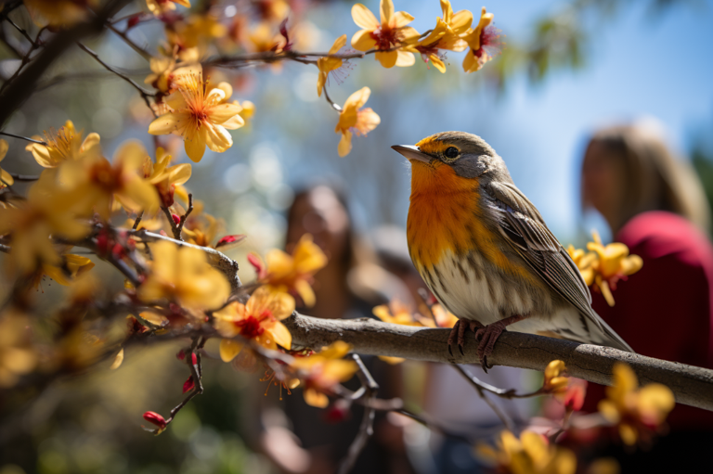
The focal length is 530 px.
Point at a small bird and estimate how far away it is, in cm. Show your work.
Location: (492, 249)
Edges: (407, 145), (628, 351)
Span in the image = √((628 - 407)² + (351 - 145)²) = 302 px
True span ≈ 12.5 cm
Depth = focal length × true span / span in the image = 530 × 12.5 / 302 = 21.9 cm
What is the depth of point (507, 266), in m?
0.214
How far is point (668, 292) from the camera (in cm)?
26.0
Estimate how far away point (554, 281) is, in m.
0.214
